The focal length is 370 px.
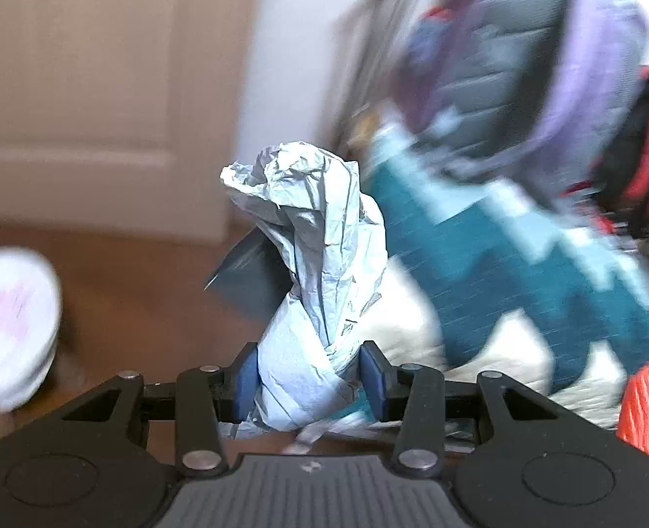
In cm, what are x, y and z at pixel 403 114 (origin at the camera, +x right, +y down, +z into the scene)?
(12.3, -23.0, 53.3)

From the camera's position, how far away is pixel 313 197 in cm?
12.2

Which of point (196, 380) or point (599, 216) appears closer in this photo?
point (196, 380)

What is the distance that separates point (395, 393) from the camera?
99 millimetres

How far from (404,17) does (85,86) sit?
56.7 centimetres

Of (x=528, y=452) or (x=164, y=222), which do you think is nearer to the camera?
(x=528, y=452)

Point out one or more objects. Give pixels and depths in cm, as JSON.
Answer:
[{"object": "crumpled grey paper wad", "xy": [314, 249], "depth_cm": 12.8}]

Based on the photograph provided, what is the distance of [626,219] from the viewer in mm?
556

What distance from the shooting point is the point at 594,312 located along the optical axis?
384 mm

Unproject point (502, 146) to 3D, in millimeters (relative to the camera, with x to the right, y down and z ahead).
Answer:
(247, -161, 450)

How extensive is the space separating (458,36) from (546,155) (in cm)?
21.6

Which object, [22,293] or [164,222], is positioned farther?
[164,222]

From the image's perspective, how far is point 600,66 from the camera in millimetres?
336

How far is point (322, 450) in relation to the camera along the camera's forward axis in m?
0.557

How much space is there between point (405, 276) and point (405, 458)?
0.907 feet

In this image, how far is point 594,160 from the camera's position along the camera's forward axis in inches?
19.13

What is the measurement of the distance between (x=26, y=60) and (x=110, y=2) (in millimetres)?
207

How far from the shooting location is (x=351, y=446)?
56.2cm
